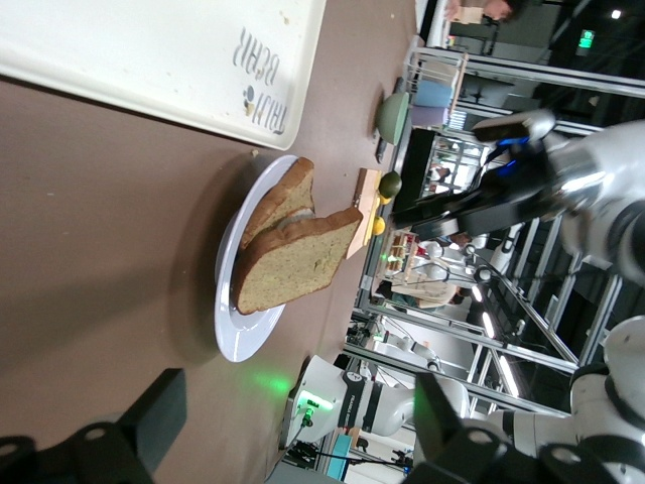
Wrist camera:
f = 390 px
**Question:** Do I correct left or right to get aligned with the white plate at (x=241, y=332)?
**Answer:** Left

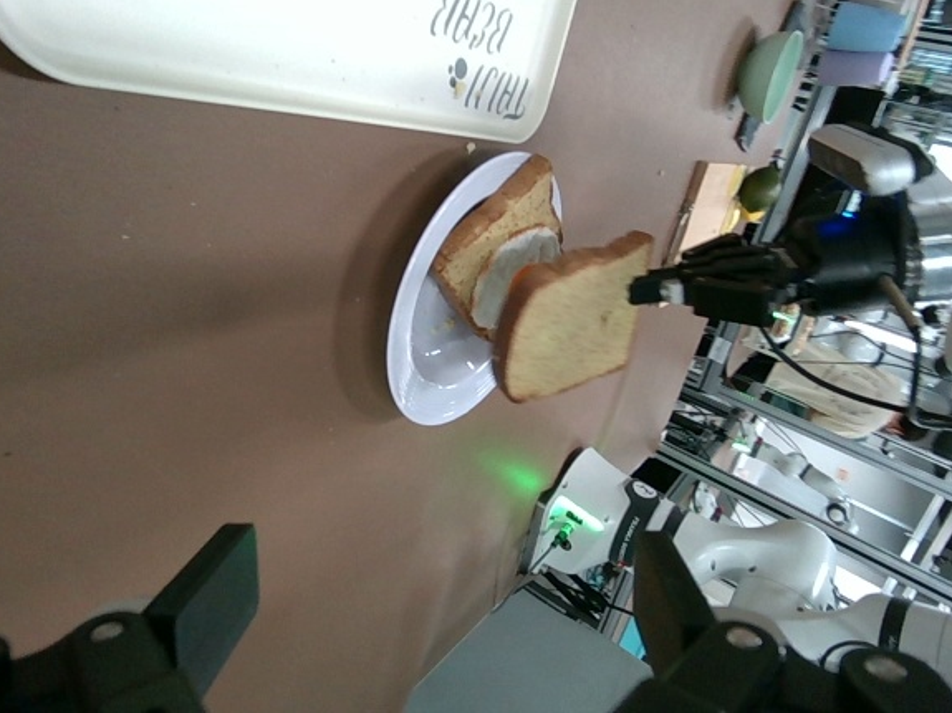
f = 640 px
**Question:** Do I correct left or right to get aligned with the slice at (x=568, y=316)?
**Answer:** Right

